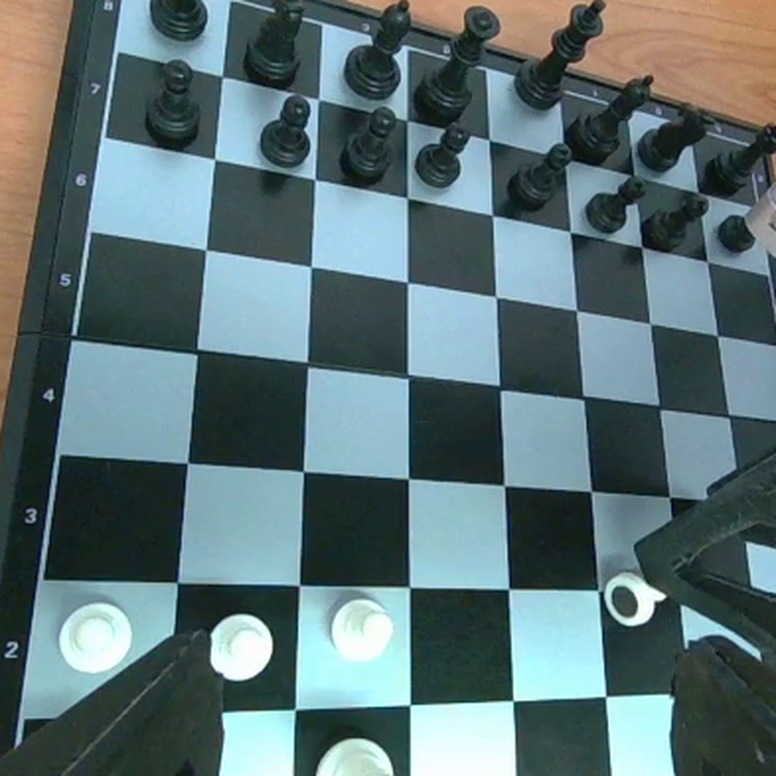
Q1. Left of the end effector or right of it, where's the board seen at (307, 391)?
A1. left

